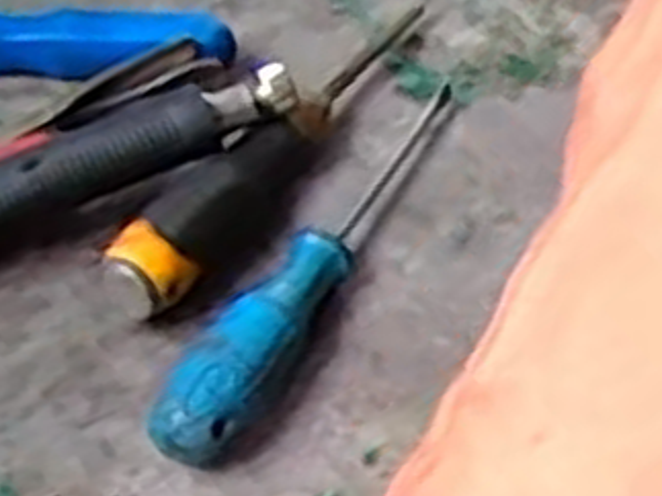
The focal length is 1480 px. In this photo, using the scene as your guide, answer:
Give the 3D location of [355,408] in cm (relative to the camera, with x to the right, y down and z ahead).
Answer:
(0.8, 5.1, 46.9)

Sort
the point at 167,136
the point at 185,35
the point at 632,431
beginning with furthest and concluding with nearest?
the point at 185,35 → the point at 167,136 → the point at 632,431

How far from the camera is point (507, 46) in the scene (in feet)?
1.989

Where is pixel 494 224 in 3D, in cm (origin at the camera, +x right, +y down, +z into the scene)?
(5.9, -0.9, 53.2)

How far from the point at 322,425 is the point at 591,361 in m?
0.260

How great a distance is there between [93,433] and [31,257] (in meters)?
0.078

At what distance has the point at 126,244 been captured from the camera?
47.6 cm

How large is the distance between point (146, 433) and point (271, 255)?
0.080 m

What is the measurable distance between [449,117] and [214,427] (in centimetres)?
18.4

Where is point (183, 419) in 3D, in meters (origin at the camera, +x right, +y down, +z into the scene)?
(-0.043, 0.050, 0.437)

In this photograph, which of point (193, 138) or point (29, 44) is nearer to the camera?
point (193, 138)

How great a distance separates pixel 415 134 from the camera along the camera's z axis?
55.8 cm

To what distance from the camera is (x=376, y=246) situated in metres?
0.519

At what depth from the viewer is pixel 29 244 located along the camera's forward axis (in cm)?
51.0

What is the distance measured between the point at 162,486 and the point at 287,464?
3.8cm

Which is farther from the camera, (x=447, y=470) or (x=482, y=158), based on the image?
(x=482, y=158)

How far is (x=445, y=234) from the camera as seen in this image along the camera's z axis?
0.528 m

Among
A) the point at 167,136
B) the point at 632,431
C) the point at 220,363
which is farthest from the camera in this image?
the point at 167,136

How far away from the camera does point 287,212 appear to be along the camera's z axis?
52.6cm

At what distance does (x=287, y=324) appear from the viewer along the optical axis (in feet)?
1.527

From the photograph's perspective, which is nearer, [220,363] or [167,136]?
[220,363]

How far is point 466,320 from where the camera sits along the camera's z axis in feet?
1.639

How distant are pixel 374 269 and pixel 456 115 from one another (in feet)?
0.289
